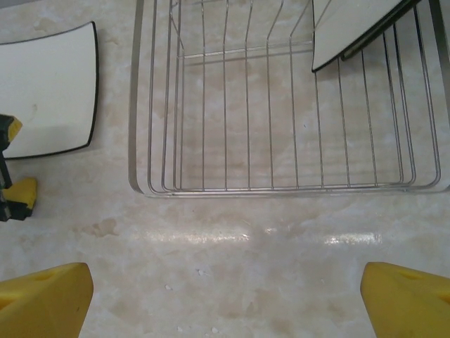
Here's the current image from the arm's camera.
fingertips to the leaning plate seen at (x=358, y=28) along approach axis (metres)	0.244
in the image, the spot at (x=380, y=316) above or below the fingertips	below
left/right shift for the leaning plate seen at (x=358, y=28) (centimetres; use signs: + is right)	13.6
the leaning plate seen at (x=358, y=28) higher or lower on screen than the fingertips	higher
